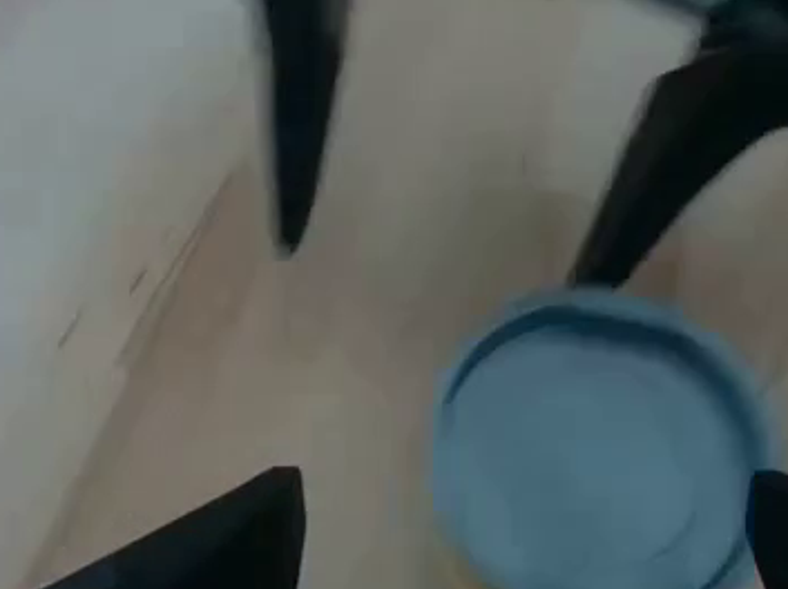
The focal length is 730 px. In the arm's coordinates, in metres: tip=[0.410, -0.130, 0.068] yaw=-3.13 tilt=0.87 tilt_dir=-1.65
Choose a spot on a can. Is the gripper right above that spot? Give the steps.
Can: pixel (599, 467)
Where the gripper would land: (523, 544)
Error right in the image ≈ 0.014 m
Error up in the image ≈ 0.015 m
Image right, in the arm's axes = (cos(yaw), sin(yaw)) = (cos(-3.13), sin(-3.13)) = (-1.000, -0.012)
Image up, in the arm's axes = (-sin(yaw), cos(yaw)) = (0.012, -1.000)
Move = error right × image right + error up × image up = 0.014 × (-1.000, -0.012) + 0.015 × (0.012, -1.000) = (-0.014, -0.015) m
Goal = tip + move = (0.410, -0.130) + (-0.014, -0.015) = (0.396, -0.145) m
Distance to move = √((-0.014)² + (-0.015)²) = 0.021 m
Lined up (within 0.02 m)? 0.021 ≥ 0.02, so no
